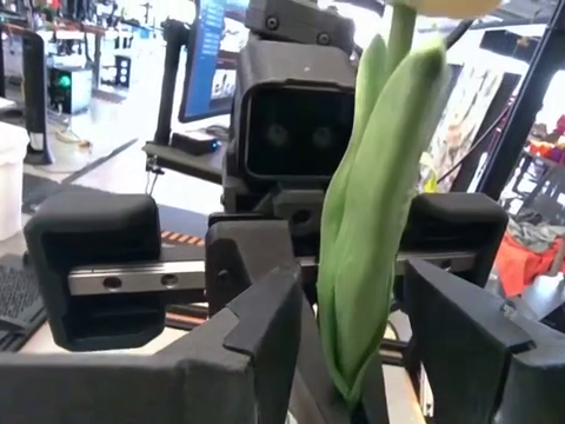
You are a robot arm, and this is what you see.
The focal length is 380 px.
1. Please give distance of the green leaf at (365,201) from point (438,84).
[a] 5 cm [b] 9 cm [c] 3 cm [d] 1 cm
c
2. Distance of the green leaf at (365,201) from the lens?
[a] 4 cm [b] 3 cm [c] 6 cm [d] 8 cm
d
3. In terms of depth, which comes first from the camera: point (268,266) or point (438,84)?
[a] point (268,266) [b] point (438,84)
b
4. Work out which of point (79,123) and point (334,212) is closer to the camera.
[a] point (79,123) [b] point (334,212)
b
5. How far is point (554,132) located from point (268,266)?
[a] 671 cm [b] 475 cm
b
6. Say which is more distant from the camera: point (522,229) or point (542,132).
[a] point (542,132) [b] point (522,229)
a
